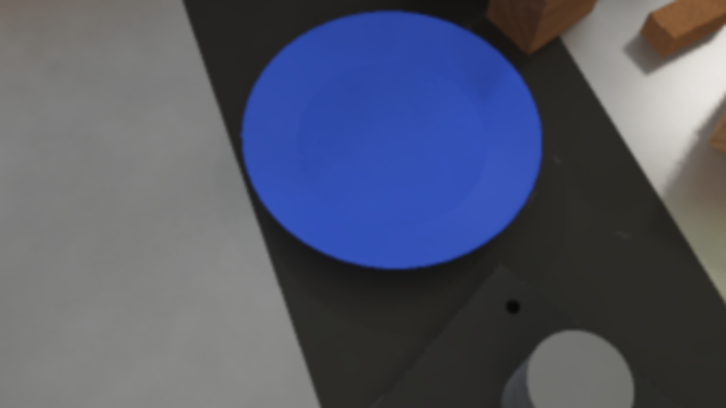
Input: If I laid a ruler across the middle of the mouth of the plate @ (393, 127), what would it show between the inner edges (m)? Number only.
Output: 0.175
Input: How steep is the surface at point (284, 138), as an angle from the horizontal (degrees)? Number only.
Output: 25
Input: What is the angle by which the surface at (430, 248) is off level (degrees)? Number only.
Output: 27
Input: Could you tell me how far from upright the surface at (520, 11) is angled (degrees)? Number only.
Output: 0
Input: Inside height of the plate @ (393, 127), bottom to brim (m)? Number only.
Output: 0.014
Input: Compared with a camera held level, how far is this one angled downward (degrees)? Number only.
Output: 64
